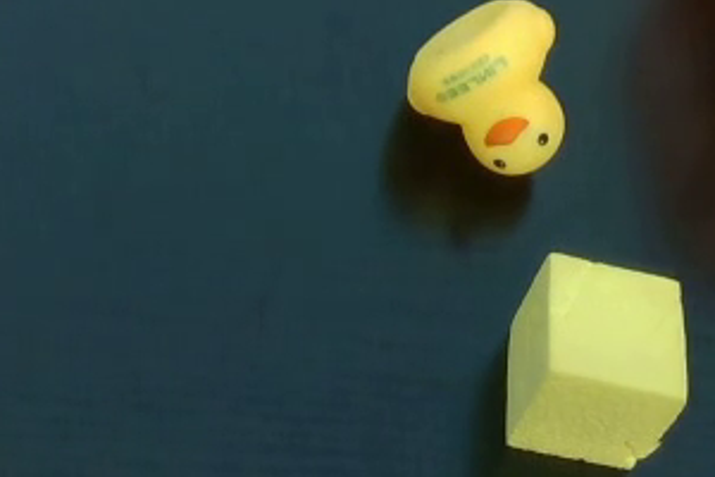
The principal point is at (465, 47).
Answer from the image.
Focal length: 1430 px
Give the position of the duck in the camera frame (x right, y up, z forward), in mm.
[3, -9, 422]
